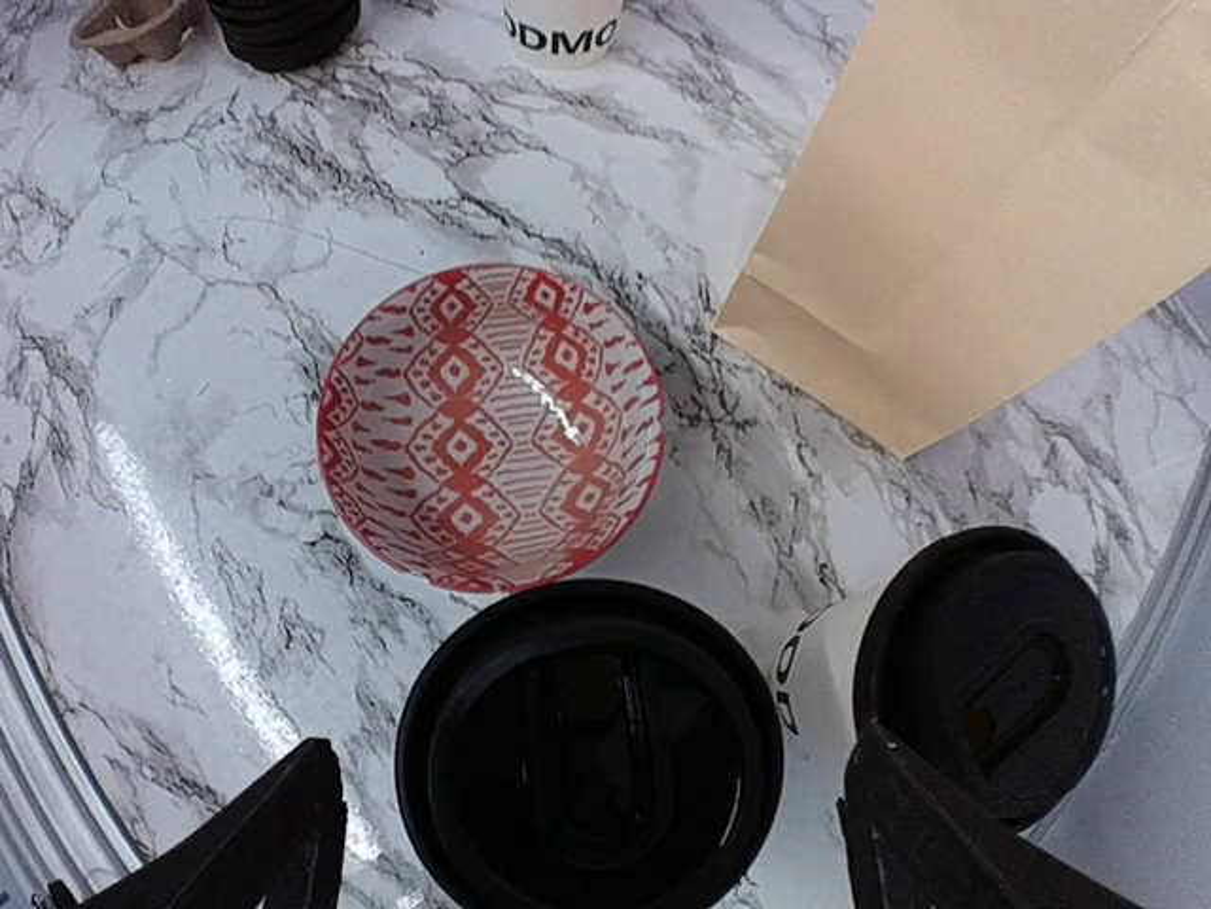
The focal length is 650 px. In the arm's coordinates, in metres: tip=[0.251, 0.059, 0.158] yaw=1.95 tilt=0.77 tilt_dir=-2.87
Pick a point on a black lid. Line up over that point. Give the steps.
Black lid: at (591, 752)
Spot straight below the gripper: (574, 741)
Gap right in the picture ~ 0.004 m
Gap up in the picture ~ -0.003 m
Picture right, in the arm's axes = (cos(yaw), sin(yaw)) = (cos(1.95), sin(1.95)) = (-0.370, 0.929)
Picture up, in the arm's axes = (-sin(yaw), cos(yaw)) = (-0.929, -0.370)
Move = gap right * picture right + gap up * picture up = 0.004 * (-0.370, 0.929) + (-0.003) * (-0.929, -0.370) = (0.001, 0.005) m
New position = tip + move = (0.251, 0.059) + (0.001, 0.005) = (0.252, 0.064) m
Distance to move = sqrt(0.001**2 + 0.005**2) = 0.005 m
Lined up before moving (within 0.02 m)? 0.005 < 0.02, so yes
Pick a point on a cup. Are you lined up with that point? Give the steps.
Cup: at (553, 33)
Spot straight below the gripper: (574, 741)
Gap right in the picture ~ -0.004 m
Gap up in the picture ~ 0.333 m
Picture right, in the arm's axes = (cos(yaw), sin(yaw)) = (cos(1.95), sin(1.95)) = (-0.370, 0.929)
Picture up, in the arm's axes = (-sin(yaw), cos(yaw)) = (-0.929, -0.370)
Move = gap right * picture right + gap up * picture up = -0.004 * (-0.370, 0.929) + 0.333 * (-0.929, -0.370) = (-0.308, -0.127) m
New position = tip + move = (0.251, 0.059) + (-0.308, -0.127) = (-0.057, -0.068) m
Distance to move = sqrt((-0.308)**2 + (-0.127)**2) = 0.333 m
Lined up (within 0.02 m)? 0.333 >= 0.02, so no
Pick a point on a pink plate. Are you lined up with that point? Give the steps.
Pink plate: at (494, 402)
Spot straight below the gripper: (574, 741)
Gap right in the picture ~ -0.024 m
Gap up in the picture ~ 0.119 m
Picture right, in the arm's axes = (cos(yaw), sin(yaw)) = (cos(1.95), sin(1.95)) = (-0.370, 0.929)
Picture up, in the arm's axes = (-sin(yaw), cos(yaw)) = (-0.929, -0.370)
Move = gap right * picture right + gap up * picture up = -0.024 * (-0.370, 0.929) + 0.119 * (-0.929, -0.370) = (-0.102, -0.066) m
New position = tip + move = (0.251, 0.059) + (-0.102, -0.066) = (0.149, -0.007) m
Distance to move = sqrt((-0.102)**2 + (-0.066)**2) = 0.121 m
Lined up (within 0.02 m)? 0.121 >= 0.02, so no
